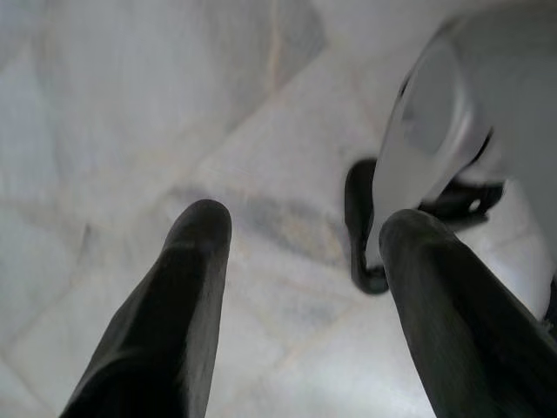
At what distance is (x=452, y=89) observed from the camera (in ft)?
0.626

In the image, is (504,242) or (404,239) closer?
(404,239)

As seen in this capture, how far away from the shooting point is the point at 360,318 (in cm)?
55.7

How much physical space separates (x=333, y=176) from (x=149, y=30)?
372mm

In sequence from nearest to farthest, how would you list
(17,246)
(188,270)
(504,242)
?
(188,270) < (504,242) < (17,246)

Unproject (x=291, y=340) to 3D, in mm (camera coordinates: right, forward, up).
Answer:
(20, 568, -213)

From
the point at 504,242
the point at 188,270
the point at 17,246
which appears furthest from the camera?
the point at 17,246

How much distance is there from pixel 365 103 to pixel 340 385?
44.7 centimetres

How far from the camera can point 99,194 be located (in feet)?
1.911

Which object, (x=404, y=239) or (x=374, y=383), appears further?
(x=374, y=383)

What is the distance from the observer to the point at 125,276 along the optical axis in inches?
23.12

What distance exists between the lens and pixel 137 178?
22.64 inches

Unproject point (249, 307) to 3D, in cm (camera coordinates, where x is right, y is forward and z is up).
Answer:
(-4.9, 57.1, -16.1)

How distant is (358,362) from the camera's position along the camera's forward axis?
22.07 inches

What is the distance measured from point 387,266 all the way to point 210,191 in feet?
1.608

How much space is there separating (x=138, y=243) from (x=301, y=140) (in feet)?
1.030

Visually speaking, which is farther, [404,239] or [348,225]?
[348,225]

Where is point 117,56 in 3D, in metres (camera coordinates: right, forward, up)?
(-0.261, 0.565, 0.244)

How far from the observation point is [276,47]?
1.778 ft

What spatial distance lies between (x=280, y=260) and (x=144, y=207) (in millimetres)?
239

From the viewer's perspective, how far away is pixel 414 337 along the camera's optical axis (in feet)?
0.268

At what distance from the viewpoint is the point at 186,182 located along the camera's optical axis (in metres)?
0.569

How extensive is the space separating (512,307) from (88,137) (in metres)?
0.640
